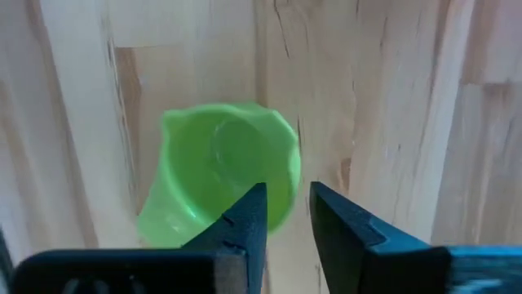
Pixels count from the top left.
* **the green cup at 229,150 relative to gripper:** 3 centimetres left, 0 centimetres up and 4 centimetres forward.
